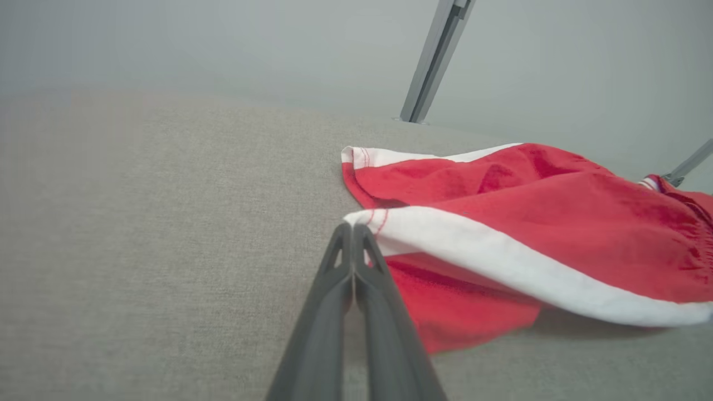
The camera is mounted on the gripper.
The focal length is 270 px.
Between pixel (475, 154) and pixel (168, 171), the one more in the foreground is pixel (168, 171).
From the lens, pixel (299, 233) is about 19.3 cm away.
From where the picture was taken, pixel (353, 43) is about 54.9 cm away.
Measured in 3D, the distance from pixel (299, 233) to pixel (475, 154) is 21.2 cm.
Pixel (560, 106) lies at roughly 69.0 cm from the camera.
